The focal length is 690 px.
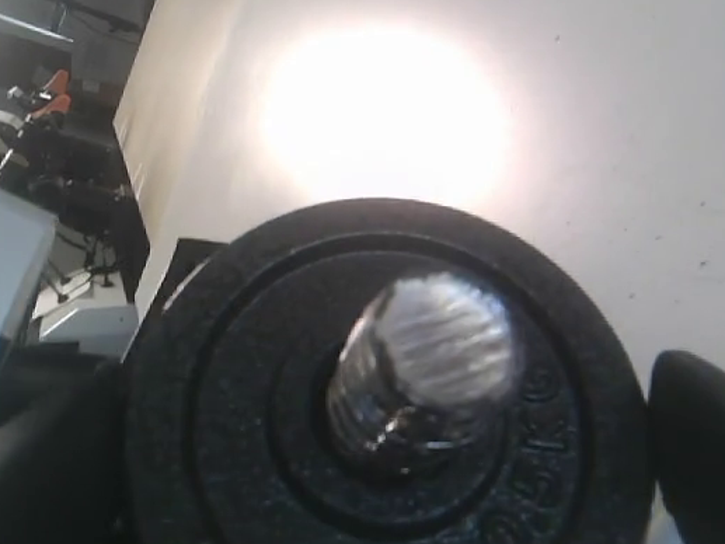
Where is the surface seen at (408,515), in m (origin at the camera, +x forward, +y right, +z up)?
(0.081, 0.005, -0.028)

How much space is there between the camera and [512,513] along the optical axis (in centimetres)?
8.7

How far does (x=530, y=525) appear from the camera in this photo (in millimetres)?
86

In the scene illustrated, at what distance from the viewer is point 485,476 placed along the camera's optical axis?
0.09 m

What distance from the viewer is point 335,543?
0.07 metres

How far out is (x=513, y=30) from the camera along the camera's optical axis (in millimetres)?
309

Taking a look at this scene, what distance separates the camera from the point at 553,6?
28.8cm

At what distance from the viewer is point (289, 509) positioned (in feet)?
0.26

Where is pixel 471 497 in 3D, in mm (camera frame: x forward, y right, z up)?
(83, 13, -26)

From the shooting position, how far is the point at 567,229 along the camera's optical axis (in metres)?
0.24

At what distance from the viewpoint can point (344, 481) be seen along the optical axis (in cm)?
8.3
